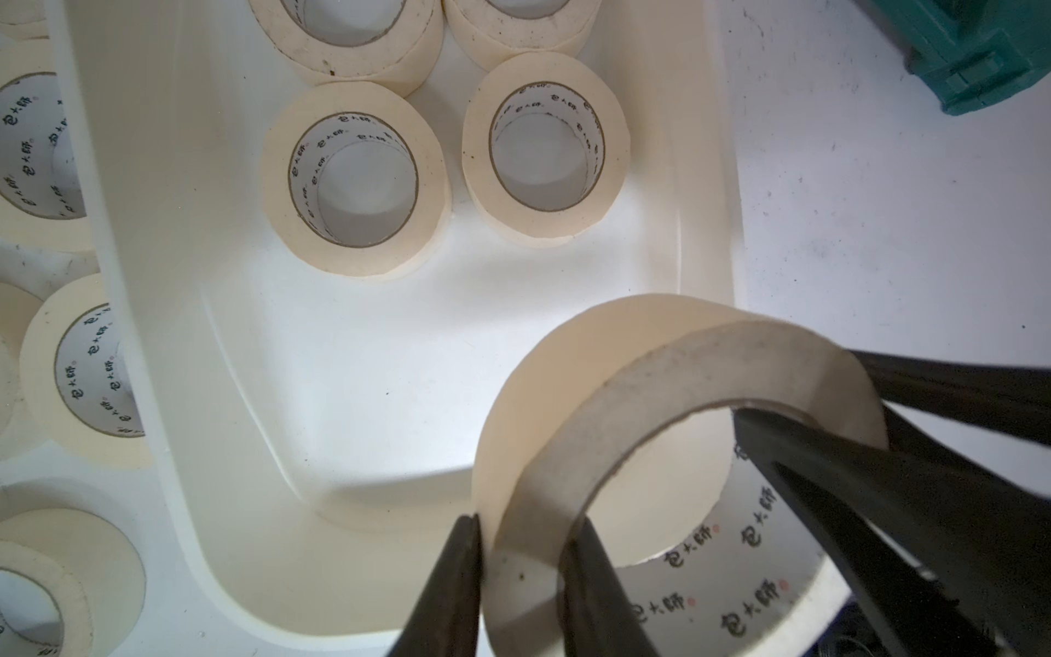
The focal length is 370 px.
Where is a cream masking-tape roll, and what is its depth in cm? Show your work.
Position in the image: (542, 85)
Edge pixels: (462, 149), (629, 149)
Span in the image = 629 - 462 = 167 px
True span ≈ 11.4 cm
Distance = focal length · true span / span in the image = 370 · 11.4 / 167 = 25.3 cm
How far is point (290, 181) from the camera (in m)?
0.232
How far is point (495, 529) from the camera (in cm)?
7.5
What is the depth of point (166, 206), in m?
0.207
